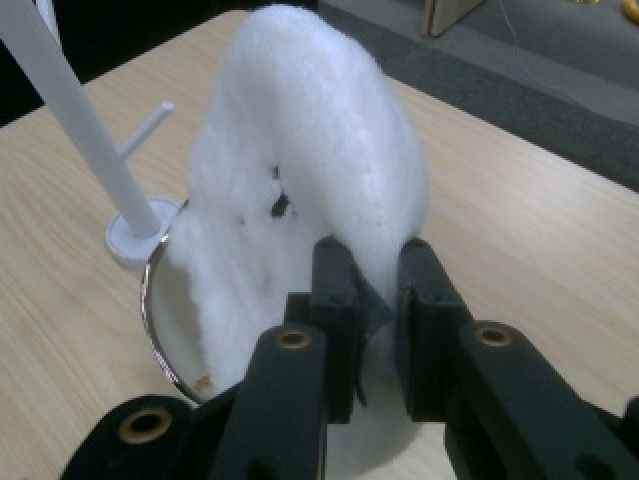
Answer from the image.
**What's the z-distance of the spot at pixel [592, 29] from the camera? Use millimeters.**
1679

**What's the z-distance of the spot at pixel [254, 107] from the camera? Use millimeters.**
134

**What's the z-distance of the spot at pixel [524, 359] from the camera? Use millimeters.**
63

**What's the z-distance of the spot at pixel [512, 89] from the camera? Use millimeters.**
1490

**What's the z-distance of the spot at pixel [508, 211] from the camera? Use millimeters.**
338

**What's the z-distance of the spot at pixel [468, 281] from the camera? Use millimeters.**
303

